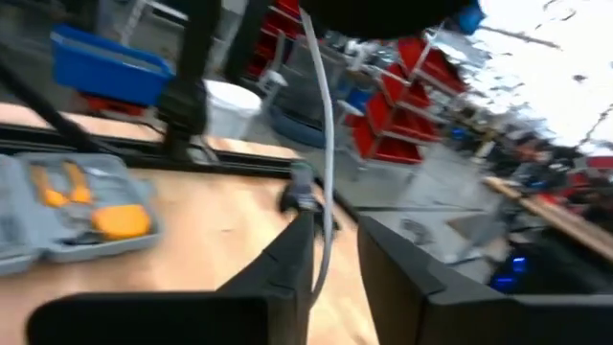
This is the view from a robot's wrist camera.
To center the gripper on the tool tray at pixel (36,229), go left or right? left
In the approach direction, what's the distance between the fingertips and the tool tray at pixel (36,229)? approx. 7.6 in
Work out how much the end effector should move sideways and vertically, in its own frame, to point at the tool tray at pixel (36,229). left by 12.0 in, then down by 4.6 in
